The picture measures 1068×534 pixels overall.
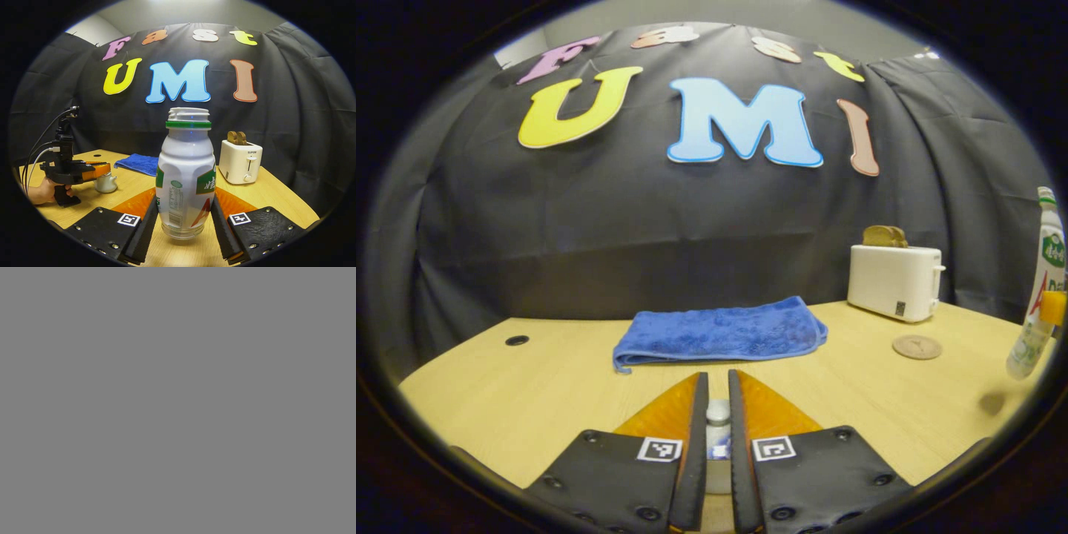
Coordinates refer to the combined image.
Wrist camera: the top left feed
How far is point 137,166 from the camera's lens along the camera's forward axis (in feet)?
1.64

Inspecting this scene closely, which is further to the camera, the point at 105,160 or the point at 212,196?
the point at 105,160

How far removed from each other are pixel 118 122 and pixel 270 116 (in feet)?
3.07

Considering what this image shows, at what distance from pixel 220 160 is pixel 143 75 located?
70.6 centimetres

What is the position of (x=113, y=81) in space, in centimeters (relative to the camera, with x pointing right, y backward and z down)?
(-47.2, -68.8, -43.0)

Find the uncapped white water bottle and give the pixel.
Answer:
(186, 174)

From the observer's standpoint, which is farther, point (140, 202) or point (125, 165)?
point (125, 165)

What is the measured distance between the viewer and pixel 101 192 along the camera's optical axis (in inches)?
10.95

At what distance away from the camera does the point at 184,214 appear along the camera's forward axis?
0.08m

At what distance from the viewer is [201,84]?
571 mm

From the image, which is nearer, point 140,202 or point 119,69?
point 140,202

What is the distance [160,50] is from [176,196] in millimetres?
887

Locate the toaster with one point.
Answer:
[241, 161]

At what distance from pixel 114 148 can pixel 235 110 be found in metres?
0.82

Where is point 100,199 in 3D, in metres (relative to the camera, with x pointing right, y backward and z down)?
(-0.233, -0.239, 0.220)

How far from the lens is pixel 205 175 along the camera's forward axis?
83mm

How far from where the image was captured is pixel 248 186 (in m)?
0.34

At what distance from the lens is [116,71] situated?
2.234 ft

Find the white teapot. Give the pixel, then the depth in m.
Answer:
[106, 184], 0.273 m

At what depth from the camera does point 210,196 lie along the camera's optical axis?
0.296ft
